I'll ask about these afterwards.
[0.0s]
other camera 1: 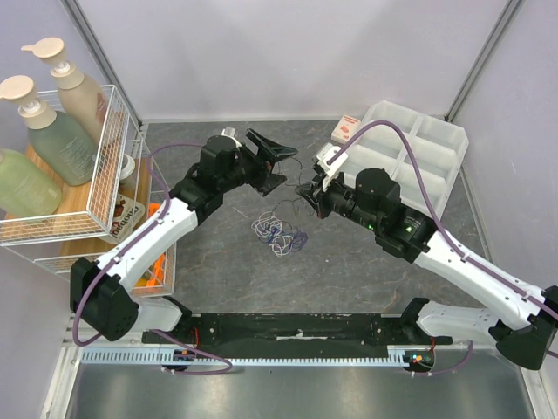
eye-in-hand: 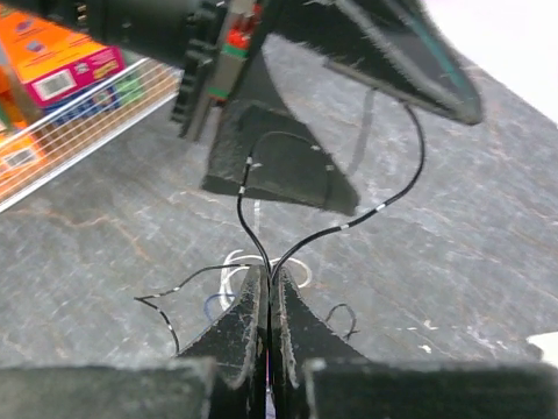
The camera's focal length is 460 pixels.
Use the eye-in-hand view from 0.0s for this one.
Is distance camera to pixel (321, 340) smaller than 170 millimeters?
Yes.
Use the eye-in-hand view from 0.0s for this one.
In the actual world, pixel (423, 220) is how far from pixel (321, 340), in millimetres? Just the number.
458
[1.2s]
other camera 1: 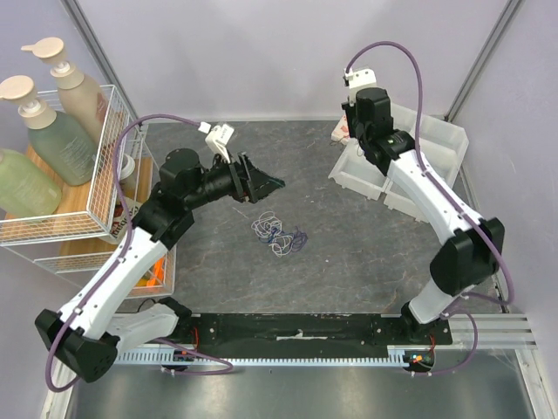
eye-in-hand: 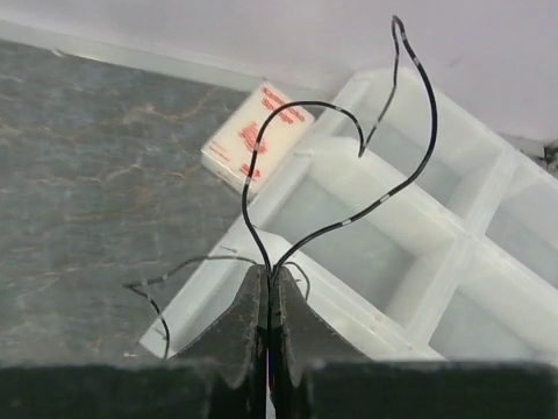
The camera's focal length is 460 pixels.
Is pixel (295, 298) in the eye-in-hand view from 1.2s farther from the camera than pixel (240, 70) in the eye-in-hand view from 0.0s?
No.
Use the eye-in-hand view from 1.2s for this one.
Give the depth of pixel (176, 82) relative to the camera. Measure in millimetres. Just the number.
489
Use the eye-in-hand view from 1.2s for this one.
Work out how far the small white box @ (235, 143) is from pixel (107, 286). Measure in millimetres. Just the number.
179
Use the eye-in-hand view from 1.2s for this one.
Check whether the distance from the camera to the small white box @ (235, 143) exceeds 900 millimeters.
No.
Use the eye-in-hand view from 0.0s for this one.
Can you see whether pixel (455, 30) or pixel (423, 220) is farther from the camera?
pixel (455, 30)
